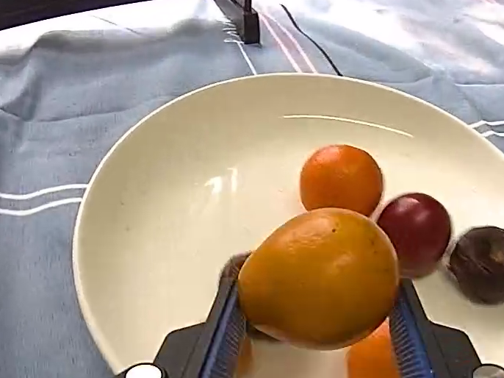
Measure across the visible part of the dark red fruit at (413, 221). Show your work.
Physical size ~ 4.2 cm
Edges: (401, 195), (436, 267)
Apparent size = sqrt((436 - 401)**2 + (267 - 195)**2) = 80 px
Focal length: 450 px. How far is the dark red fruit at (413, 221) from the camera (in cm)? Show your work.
Distance = focal length * physical size / apparent size = 450 * 4.2 / 80 = 23.6 cm
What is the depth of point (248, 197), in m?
0.26
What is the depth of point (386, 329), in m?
0.17
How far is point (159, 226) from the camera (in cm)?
23.1
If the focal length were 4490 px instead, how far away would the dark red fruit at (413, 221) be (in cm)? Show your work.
Distance = focal length * physical size / apparent size = 4490 * 4.2 / 80 = 235.7 cm
